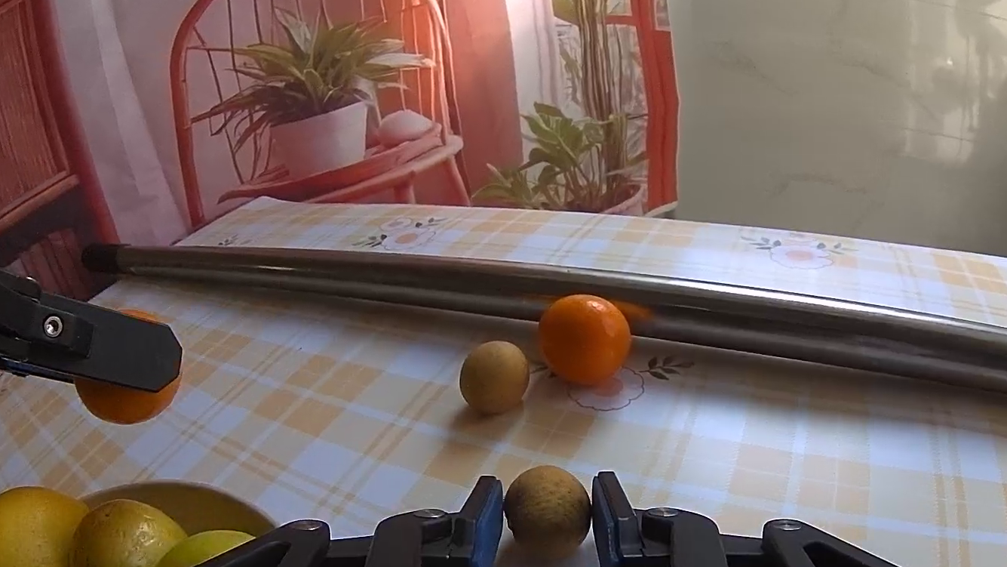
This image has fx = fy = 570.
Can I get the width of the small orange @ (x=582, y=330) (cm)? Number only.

3.6

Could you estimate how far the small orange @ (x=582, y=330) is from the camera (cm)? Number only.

21.6

